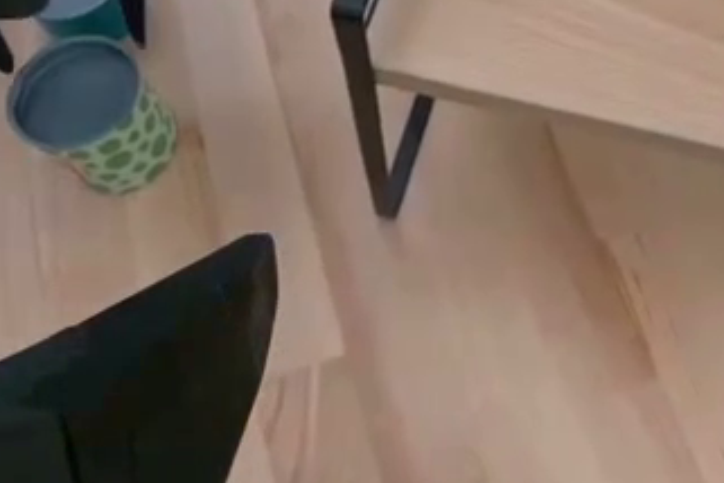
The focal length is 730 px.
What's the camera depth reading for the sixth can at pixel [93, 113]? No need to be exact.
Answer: About 37 cm.
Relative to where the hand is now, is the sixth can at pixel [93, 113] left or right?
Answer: Left.
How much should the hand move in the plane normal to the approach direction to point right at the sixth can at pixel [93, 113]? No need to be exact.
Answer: Left 19 cm; down 6 cm.
